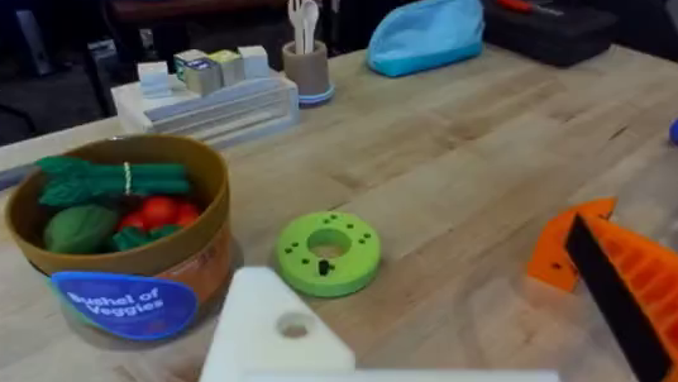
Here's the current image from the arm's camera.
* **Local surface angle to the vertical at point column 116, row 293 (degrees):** 7
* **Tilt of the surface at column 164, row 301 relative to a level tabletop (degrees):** 83
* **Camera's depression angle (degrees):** 37
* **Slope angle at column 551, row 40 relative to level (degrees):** 86
